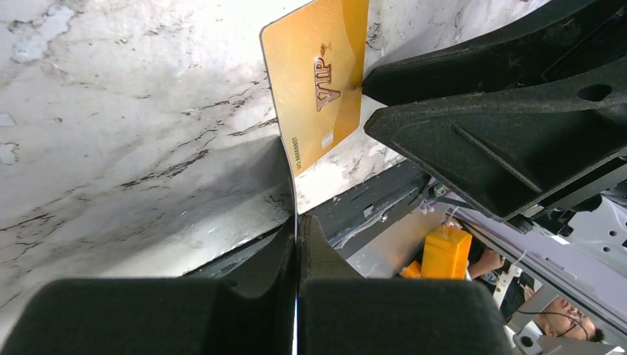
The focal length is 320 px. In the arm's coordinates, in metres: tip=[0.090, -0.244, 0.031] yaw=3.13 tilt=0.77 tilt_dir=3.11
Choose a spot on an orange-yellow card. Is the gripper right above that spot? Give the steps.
Orange-yellow card: pixel (314, 41)
Spot straight below the gripper: (264, 188)
Offset right in the picture: about 0.032 m
Offset up in the picture: about 0.066 m
Picture right, in the arm's axes = (cos(yaw), sin(yaw)) = (cos(3.13), sin(3.13)) = (-1.000, 0.012)
Picture up, in the arm's axes = (-sin(yaw), cos(yaw)) = (-0.012, -1.000)
Move = offset right * picture right + offset up * picture up = 0.032 * (-1.000, 0.012) + 0.066 * (-0.012, -1.000) = (-0.033, -0.066) m
New position = tip + move = (0.090, -0.244) + (-0.033, -0.066) = (0.057, -0.310) m
Distance to move = sqrt((-0.033)^2 + (-0.066)^2) = 0.074 m
Lined up (within 0.02 m)? 0.074 >= 0.02, so no
